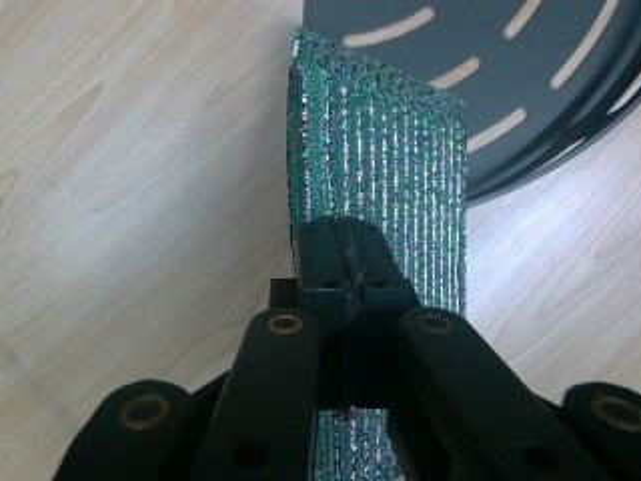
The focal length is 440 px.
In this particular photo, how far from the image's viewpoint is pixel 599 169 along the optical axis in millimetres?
262

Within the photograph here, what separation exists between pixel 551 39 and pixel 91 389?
0.339m

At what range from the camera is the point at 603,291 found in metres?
0.261

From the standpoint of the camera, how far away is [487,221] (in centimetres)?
25.8

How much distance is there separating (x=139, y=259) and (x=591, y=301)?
0.265m

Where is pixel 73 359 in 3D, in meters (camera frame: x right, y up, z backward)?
(-0.146, -0.070, -0.247)

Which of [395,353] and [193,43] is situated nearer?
[395,353]

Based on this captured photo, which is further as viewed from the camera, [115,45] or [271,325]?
[115,45]

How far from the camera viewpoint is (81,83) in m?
0.249

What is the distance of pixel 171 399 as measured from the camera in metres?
0.059

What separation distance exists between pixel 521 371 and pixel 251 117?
216 mm

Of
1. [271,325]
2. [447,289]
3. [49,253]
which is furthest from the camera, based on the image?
[49,253]

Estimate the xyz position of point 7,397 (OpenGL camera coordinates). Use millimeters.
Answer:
(-186, -93, -245)

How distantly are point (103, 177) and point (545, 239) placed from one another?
0.859 ft

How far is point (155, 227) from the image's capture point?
0.820 ft

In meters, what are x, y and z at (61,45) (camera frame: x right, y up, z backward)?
(-0.155, 0.116, -0.249)

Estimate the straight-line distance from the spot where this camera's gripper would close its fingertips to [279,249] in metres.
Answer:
0.144

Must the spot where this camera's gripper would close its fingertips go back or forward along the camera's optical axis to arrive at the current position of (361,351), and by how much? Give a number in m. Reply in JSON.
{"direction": "back", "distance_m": 0.029}

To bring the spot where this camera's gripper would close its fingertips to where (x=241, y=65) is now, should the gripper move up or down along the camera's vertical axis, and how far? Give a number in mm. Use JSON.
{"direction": "up", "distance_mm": 105}

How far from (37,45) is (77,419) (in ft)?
0.736

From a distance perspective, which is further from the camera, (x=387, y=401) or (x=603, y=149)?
(x=603, y=149)

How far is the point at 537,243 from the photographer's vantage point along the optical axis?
10.22 inches

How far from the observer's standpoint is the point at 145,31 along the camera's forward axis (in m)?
0.251

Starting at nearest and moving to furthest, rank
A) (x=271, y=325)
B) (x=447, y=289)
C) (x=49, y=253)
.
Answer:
(x=271, y=325)
(x=447, y=289)
(x=49, y=253)

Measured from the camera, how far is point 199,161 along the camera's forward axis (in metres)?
0.252

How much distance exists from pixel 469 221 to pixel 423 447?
0.207 meters

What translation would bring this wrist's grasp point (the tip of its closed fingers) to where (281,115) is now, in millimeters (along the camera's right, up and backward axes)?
(-26, 75, -141)
